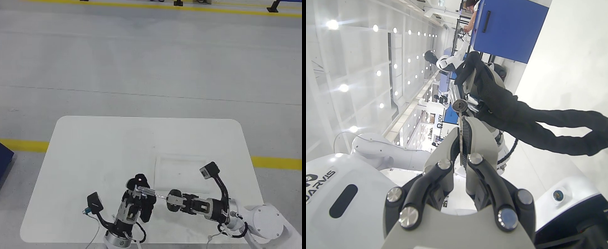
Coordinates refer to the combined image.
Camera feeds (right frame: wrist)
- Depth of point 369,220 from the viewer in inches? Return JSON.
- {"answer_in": 9.8}
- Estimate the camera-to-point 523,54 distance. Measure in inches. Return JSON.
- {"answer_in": 42.2}
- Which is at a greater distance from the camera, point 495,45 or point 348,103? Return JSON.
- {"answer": "point 348,103"}
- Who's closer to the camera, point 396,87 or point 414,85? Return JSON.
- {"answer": "point 396,87"}
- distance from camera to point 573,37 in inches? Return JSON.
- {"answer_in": 15.0}
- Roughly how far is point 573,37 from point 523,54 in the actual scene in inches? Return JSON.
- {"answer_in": 30.5}
